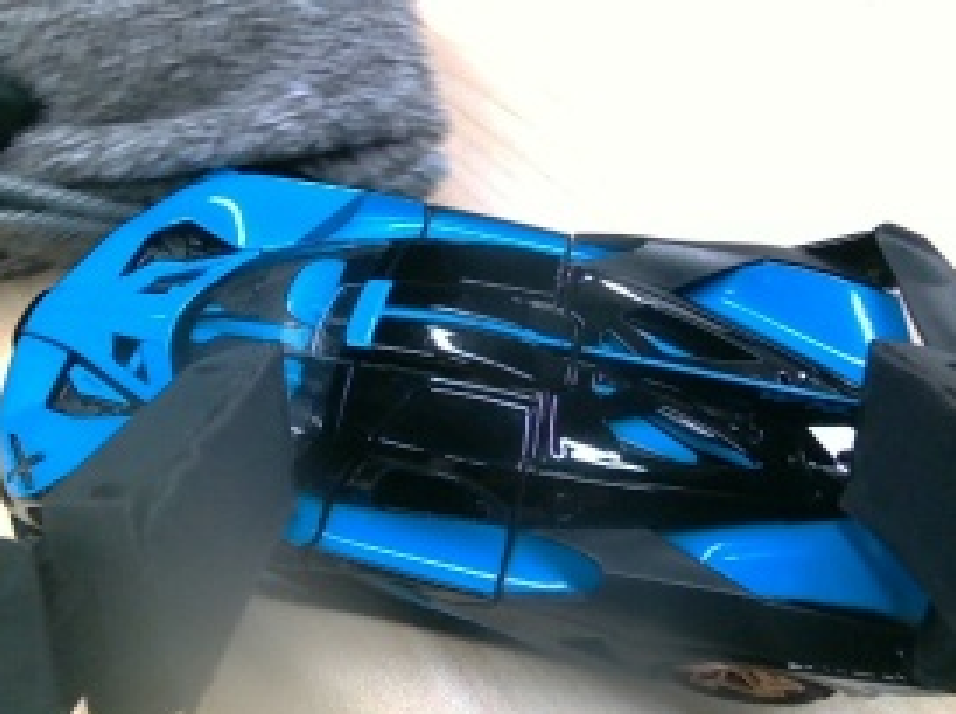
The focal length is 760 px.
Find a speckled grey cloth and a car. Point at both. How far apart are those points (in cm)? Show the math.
Speckled grey cloth: pixel (211, 47), depth ≈ 13.5 cm
Car: pixel (572, 397), depth ≈ 10.0 cm
Difference across the image ≈ 8.5 cm
Depth difference = 13.5 - 10.0 = 3.5 cm
Total distance = √(difference across the image² + depth difference²) = √(8.5² + 3.5²) = 9.2 cm
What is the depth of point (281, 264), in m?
0.120
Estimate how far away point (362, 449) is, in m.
0.100
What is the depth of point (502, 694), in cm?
11.0
